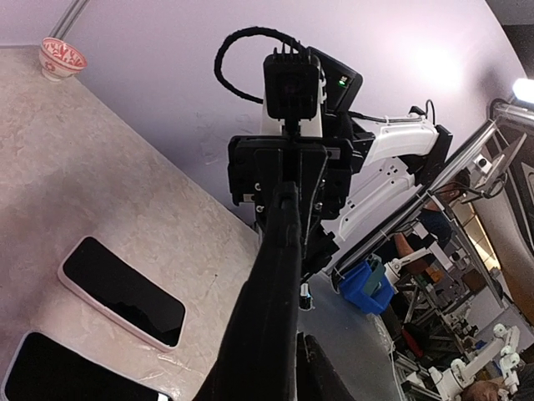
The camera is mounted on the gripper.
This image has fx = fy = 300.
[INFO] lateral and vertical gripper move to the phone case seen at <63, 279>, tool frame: 19.9 centimetres to the left and 8.3 centimetres down
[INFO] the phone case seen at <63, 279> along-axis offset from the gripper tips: 11.4 centimetres
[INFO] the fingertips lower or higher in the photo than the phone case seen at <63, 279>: lower
